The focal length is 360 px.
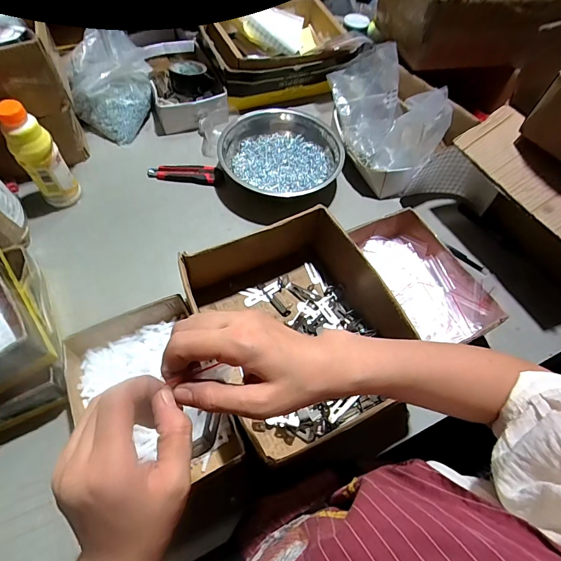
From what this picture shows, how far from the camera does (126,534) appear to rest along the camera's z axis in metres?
0.218

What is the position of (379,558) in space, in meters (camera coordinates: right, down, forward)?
(0.058, 0.163, 0.212)

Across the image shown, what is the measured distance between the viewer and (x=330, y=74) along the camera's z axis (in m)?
0.786

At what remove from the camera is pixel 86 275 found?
2.112 feet

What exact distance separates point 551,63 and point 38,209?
35.26 inches

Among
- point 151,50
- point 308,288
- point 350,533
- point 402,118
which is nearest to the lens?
point 350,533

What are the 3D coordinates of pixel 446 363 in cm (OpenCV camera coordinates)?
(14.8, 7.4, 32.1)

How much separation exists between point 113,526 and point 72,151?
0.721 m

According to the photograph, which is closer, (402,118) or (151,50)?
(402,118)

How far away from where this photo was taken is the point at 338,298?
2.039 feet

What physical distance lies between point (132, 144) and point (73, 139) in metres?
0.119

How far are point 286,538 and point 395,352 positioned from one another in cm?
17.1

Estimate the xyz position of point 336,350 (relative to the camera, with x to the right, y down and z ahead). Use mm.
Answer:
(45, 55, 285)

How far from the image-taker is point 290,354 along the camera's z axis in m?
0.261

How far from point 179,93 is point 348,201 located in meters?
0.492

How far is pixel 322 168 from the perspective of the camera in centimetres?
75.4

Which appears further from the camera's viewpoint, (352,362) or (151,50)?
(151,50)

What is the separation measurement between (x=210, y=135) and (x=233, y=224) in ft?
0.769

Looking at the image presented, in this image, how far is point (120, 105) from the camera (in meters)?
0.767

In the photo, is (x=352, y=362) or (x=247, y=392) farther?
(x=352, y=362)

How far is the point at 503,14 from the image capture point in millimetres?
666

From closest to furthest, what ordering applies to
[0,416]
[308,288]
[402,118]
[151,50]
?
[0,416] → [308,288] → [402,118] → [151,50]

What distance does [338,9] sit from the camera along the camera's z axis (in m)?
0.963
